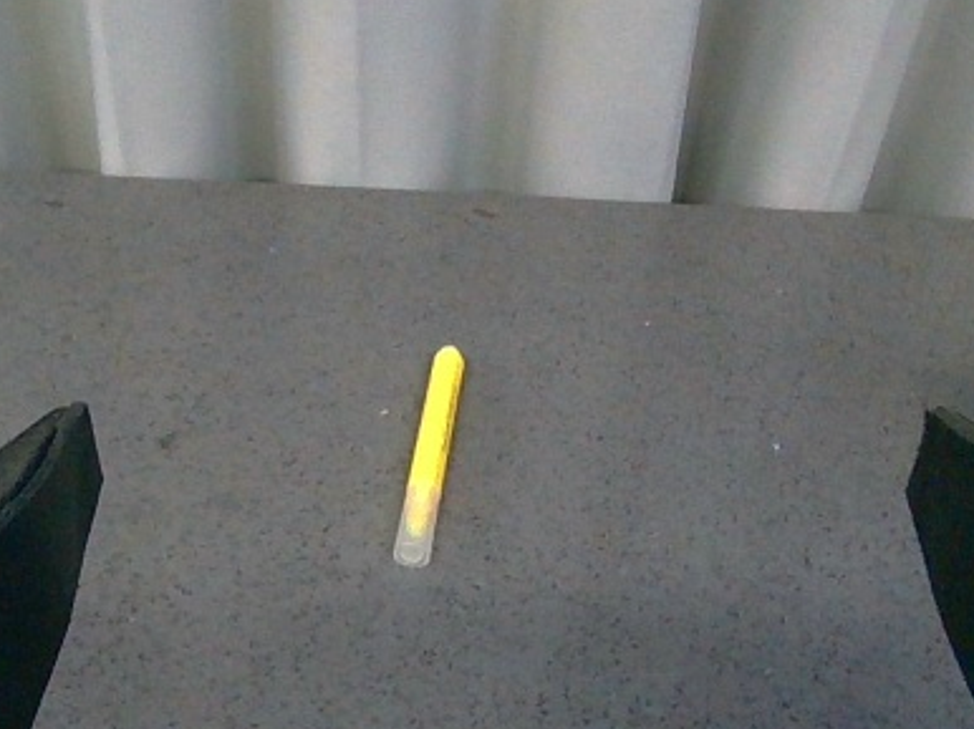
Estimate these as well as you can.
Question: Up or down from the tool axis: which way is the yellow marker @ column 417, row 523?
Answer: Shift down.

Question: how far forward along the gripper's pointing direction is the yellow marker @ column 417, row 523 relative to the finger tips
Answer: Still 23.2 cm.

